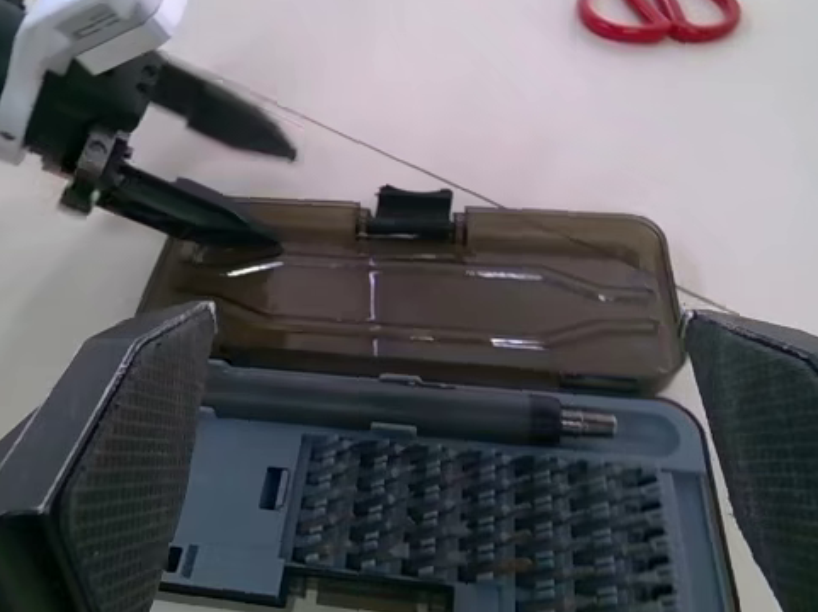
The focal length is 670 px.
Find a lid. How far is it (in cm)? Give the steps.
Pixel: (519, 298)
Edge pixels: (158, 263), (677, 304)
Span in pixels = sqrt((677 - 158)**2 + (304 - 263)**2) = 521 px
Physical span ~ 21.6 cm
Depth = focal length * physical span / span in pixels = 670 * 21.6 / 521 = 27.8 cm
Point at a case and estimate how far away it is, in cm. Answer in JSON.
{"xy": [383, 454], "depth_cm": 22.0}
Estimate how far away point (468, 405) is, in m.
0.225
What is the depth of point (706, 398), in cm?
9.8
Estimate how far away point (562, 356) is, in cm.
25.7
